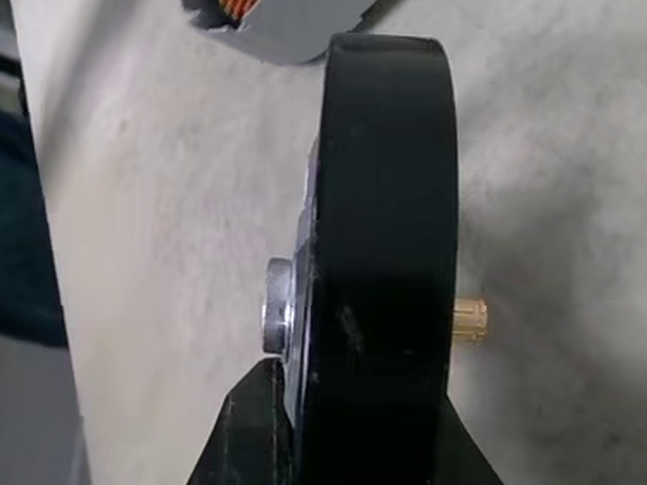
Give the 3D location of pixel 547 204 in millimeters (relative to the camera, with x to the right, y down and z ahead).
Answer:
(44, -7, 140)

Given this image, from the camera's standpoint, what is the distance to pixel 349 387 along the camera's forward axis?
64 millimetres

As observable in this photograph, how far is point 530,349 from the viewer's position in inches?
5.27

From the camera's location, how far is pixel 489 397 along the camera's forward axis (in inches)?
5.41

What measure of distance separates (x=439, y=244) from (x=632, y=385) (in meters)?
0.068

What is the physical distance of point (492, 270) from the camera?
14.6 cm

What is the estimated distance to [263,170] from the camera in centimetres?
22.4

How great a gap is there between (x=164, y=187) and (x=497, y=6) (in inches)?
6.28

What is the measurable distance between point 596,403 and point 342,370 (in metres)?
0.073

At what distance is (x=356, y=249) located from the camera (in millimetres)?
65

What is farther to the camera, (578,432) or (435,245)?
(578,432)

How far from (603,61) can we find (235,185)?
0.128 metres

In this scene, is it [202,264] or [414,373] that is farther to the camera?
[202,264]

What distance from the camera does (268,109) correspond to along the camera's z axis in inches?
9.02

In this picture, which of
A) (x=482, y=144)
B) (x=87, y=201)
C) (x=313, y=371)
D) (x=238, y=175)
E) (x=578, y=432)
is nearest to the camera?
(x=313, y=371)

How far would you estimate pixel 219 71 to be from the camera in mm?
263

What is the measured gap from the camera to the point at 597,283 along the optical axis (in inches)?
4.99

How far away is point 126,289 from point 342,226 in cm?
23.7

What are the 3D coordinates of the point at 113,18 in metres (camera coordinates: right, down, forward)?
(-0.121, -0.130, 0.390)

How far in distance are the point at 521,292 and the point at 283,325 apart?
0.061 metres

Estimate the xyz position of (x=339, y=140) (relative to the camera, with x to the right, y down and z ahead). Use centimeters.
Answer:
(0.2, -1.0, 7.1)

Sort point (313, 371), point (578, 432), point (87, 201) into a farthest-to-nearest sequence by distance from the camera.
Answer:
point (87, 201) > point (578, 432) > point (313, 371)

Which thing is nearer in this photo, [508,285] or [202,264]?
[508,285]
